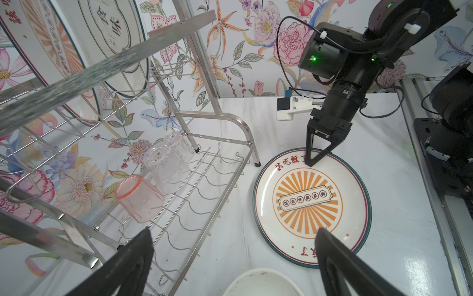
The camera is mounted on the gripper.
What lateral correction lines the TCP up with the dish rack located at 179,227? Roughly is fine.

Left by 12 centimetres.

How far is the pink tumbler located at 140,197 displaced sideways from the gripper fingers? Roughly is fine.

Left by 19 centimetres.

Along the approach axis, how far is the dish rack located at 179,227 ahead of the jaws? Roughly is fine.

20 centimetres.

How far ahead of the fingertips is the pink tumbler located at 140,197, measured along the gripper's pointing direction? Roughly is fine.

20 centimetres.

